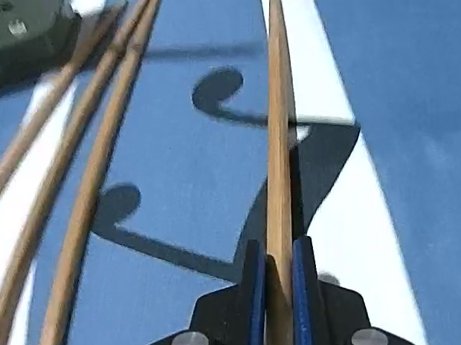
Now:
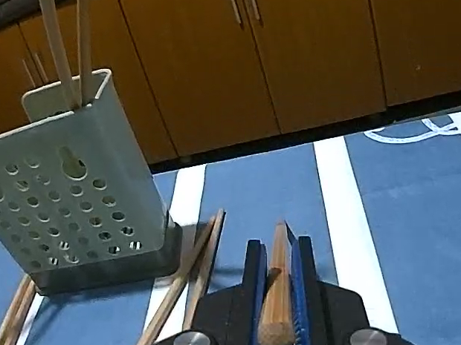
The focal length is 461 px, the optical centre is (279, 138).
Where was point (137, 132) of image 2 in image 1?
out of view
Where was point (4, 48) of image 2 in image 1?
out of view
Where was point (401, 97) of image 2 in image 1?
out of view
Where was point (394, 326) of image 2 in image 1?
[351, 115]
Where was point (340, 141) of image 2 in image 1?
out of view
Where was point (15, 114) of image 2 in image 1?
out of view
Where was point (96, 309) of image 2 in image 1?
out of view
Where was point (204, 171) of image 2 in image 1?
out of view
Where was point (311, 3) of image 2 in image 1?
out of view
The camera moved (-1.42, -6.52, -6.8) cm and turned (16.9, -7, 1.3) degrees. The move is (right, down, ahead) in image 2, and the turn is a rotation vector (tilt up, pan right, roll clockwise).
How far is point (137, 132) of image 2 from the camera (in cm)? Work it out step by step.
Match in image 1: out of view, so can't triangulate
Depth ≈ 159.3 cm
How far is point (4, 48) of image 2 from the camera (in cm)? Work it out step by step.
Match in image 1: out of view, so can't triangulate
Depth ≈ 139.5 cm
